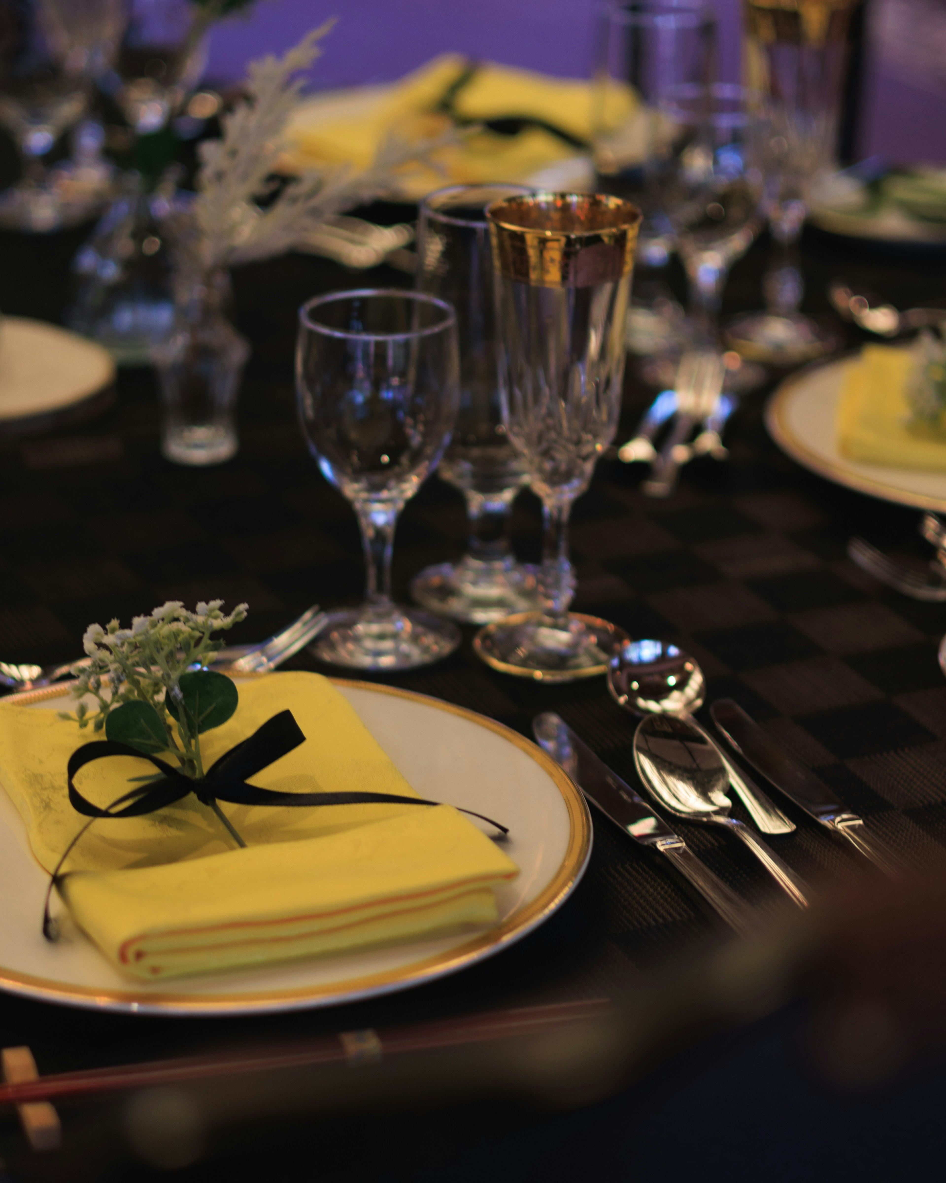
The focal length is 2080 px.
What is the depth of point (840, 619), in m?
0.90
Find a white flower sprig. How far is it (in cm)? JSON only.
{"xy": [259, 161], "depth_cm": 96.8}
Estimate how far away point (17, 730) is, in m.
0.73
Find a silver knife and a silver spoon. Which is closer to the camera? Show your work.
Silver knife: at (639, 817), depth ≈ 73.2 cm
Silver spoon: at (677, 698), depth ≈ 81.4 cm
Depths: 73.2 < 81.4
Closer to the camera: silver knife
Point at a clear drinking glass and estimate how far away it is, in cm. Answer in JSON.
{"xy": [559, 399], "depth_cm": 82.3}
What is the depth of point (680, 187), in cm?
111.3
